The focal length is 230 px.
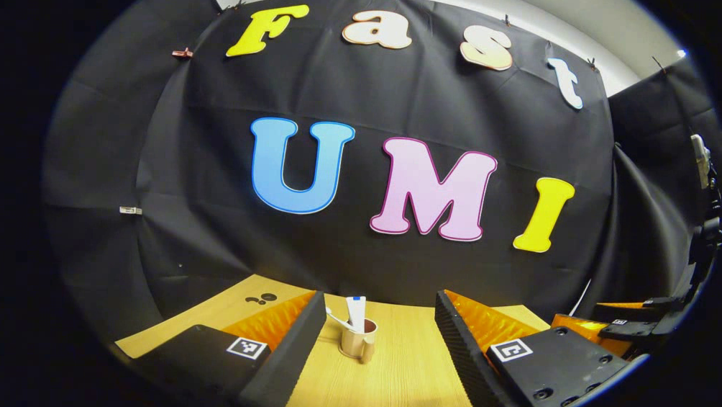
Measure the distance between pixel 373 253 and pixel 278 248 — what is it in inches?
12.39

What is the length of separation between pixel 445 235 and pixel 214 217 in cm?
75.6

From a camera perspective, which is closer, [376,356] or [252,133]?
[376,356]

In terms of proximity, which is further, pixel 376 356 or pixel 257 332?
pixel 376 356

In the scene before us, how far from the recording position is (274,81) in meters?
0.63

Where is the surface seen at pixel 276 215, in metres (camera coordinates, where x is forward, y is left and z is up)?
(0.687, 0.265, -0.043)

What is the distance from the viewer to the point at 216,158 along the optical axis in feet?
2.15

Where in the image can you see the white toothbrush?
(329, 313)

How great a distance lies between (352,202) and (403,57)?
56.5cm

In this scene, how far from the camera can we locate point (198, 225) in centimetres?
65.5

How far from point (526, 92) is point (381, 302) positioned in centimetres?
99.4

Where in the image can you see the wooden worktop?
(384,389)

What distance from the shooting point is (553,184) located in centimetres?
57.8

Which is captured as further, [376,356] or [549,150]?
[549,150]

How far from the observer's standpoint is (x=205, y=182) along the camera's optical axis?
2.160ft

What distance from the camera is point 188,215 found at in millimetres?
637

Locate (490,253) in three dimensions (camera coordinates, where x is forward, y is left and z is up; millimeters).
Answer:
(656, -419, -193)

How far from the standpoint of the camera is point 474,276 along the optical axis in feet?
2.22

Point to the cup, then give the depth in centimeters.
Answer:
(357, 342), 45.4 centimeters

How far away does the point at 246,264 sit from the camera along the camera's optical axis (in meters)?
0.74
